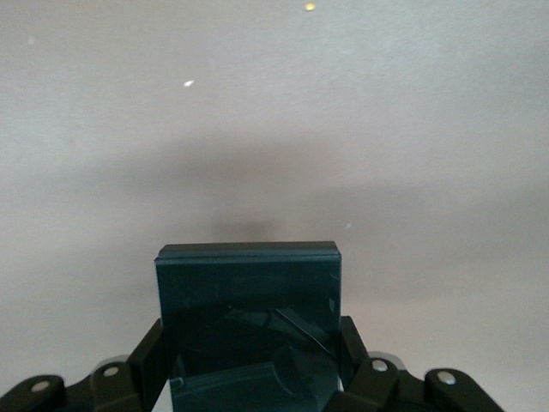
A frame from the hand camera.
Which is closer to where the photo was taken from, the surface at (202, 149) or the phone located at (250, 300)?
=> the phone located at (250, 300)
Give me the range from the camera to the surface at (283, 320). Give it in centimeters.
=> 13.1 centimeters
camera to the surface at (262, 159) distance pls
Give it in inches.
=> 8.4 inches
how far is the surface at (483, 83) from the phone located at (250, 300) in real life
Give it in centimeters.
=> 18.5 centimeters
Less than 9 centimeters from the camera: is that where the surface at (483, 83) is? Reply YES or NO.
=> NO
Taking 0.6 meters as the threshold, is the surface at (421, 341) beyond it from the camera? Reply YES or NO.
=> NO
